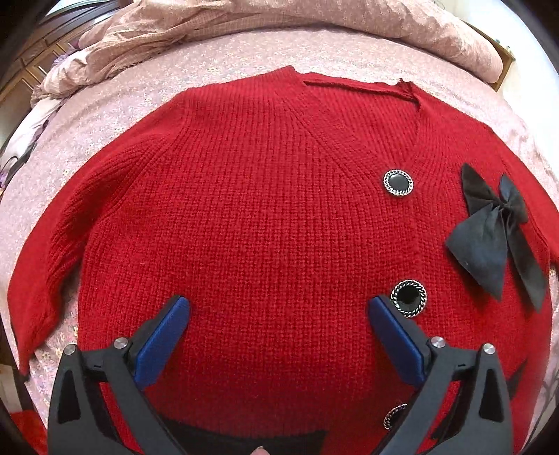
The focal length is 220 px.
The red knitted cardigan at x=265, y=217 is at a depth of 11.5 centimeters.
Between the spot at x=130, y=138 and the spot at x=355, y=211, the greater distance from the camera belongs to the spot at x=130, y=138.
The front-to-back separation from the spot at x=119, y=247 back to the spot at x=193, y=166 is 2.2 centimeters.
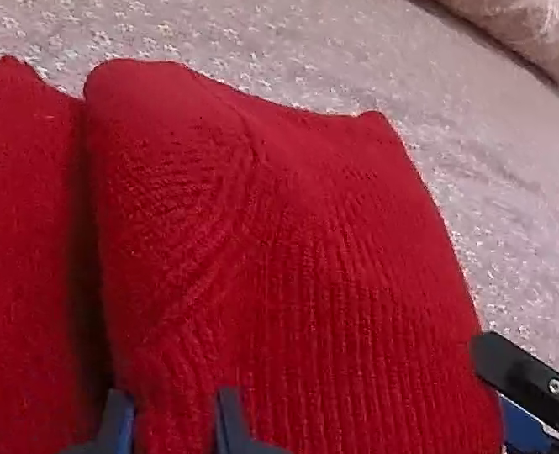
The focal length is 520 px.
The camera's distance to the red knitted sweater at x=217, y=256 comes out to 13.9 centimeters.
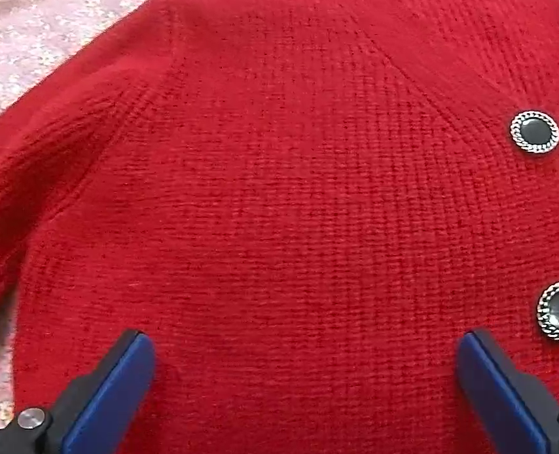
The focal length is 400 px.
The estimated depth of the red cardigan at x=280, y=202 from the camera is 14.2 centimeters.
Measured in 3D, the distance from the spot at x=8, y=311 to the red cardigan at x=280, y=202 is 13.5 centimeters.
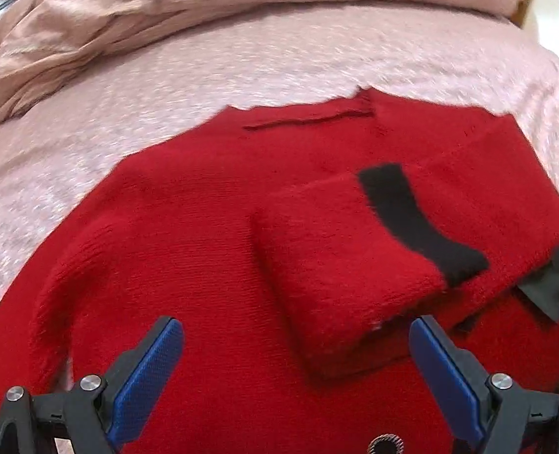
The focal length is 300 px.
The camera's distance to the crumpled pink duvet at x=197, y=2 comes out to 39.7 centimeters.
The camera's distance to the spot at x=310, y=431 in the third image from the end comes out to 13.4 centimeters.
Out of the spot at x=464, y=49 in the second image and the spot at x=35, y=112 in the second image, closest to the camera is the spot at x=35, y=112 in the second image.
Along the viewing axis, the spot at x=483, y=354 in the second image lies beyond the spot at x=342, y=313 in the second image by 2.5 centimeters.
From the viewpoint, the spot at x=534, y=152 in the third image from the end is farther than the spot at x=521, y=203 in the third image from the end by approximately 9.5 centimeters.
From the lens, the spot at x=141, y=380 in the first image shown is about 5.1 centimeters away.
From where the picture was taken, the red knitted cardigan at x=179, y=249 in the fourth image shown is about 21.4 centimeters away.
